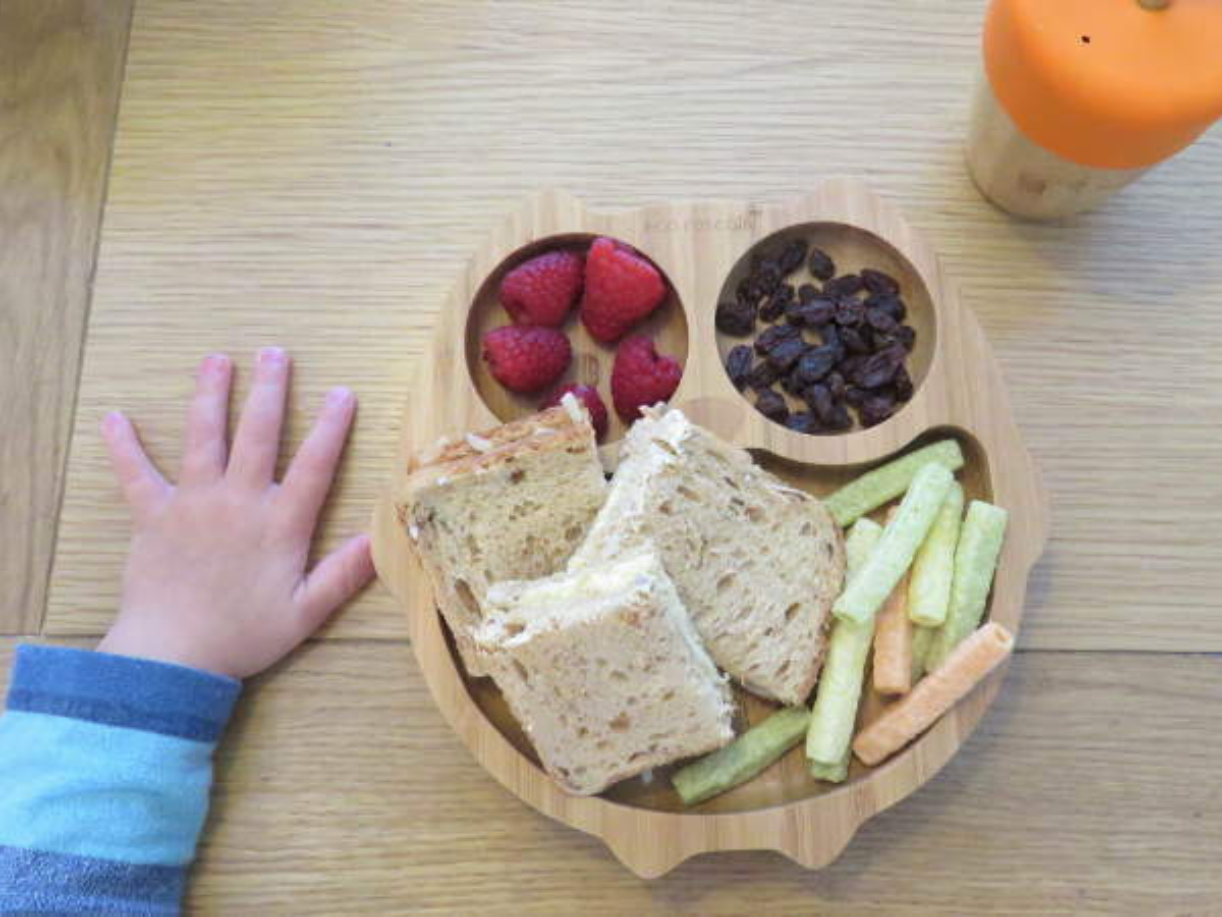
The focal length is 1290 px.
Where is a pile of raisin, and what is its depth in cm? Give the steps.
Position in the image: (834, 347)
Endpoints: (736, 292), (911, 398)
Size in pixels = √((911 − 736)² + (398 − 292)²) = 205 px
Real size ≈ 6.3 cm
Distance = focal length × real size / size in pixels = 1290 × 6.3 / 205 = 39.6 cm
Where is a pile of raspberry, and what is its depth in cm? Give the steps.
Position in the image: (603, 318)
Endpoints: (500, 292), (681, 369)
Size in pixels = √((681 − 500)² + (369 − 292)²) = 197 px
Real size ≈ 5.9 cm
Distance = focal length × real size / size in pixels = 1290 × 5.9 / 197 = 38.6 cm
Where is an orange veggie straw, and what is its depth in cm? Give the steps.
Position in the image: (935, 693)
Endpoints: (860, 759), (1007, 630)
Size in pixels = √((1007 − 860)² + (759 − 630)²) = 196 px
Real size ≈ 5.5 cm
Distance = focal length × real size / size in pixels = 1290 × 5.5 / 196 = 36.2 cm
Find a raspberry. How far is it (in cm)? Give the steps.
Position in the image: (618, 290)
Endpoints: (607, 343), (626, 245)
Size in pixels = √((626 − 607)² + (343 − 245)²) = 100 px
Real size ≈ 2.9 cm
Distance = focal length × real size / size in pixels = 1290 × 2.9 / 100 = 37.4 cm
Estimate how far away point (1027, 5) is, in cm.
34.9
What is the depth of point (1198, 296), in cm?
42.9
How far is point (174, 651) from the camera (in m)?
0.390
